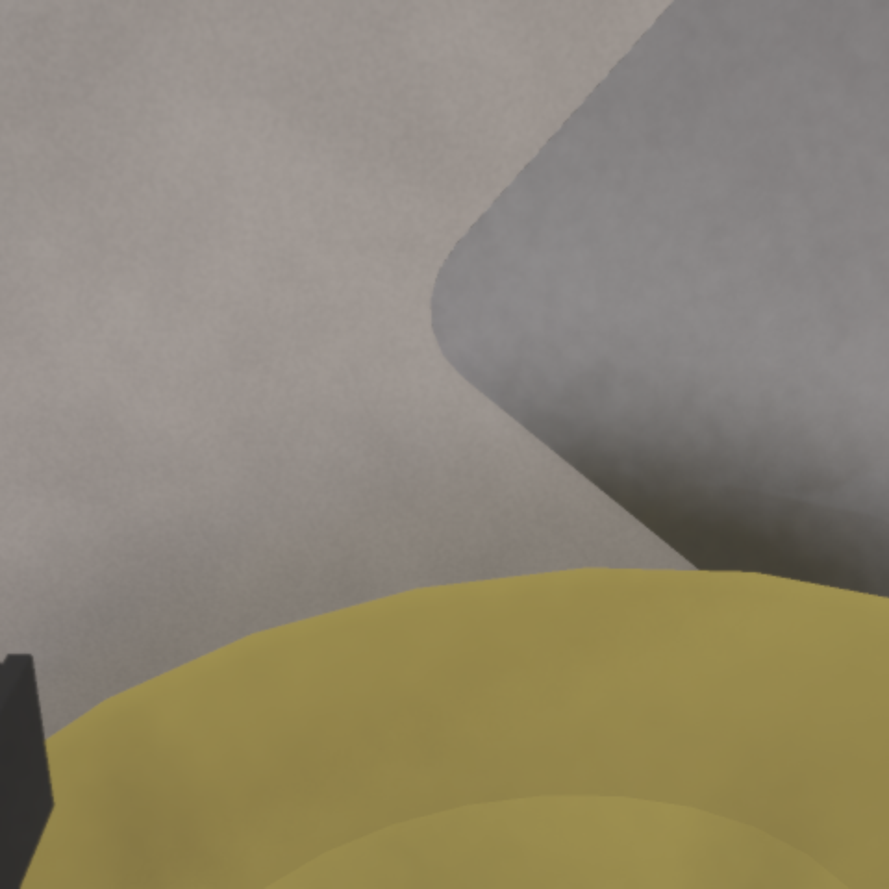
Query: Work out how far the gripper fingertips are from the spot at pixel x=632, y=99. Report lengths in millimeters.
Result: 76
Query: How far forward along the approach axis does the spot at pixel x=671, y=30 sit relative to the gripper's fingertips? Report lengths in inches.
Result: 2.0
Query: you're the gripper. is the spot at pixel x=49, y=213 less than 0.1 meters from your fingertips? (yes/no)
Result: yes
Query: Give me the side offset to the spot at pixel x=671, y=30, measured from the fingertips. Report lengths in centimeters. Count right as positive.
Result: +2.4
